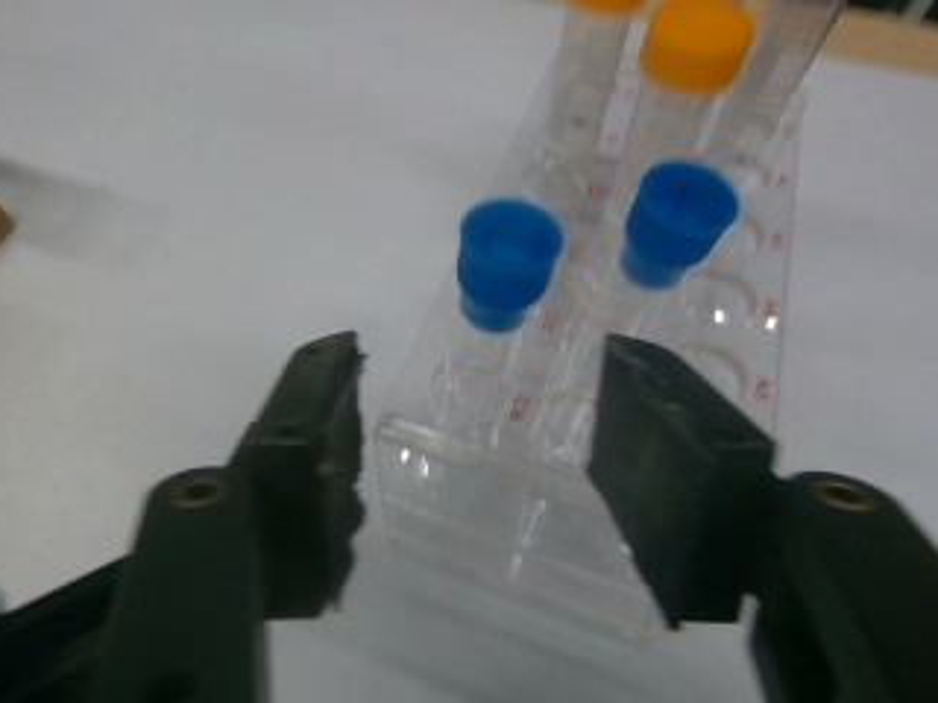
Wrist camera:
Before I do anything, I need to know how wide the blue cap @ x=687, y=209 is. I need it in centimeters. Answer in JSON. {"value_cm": 1.5}
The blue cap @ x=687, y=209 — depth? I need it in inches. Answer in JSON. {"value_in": 4.2}
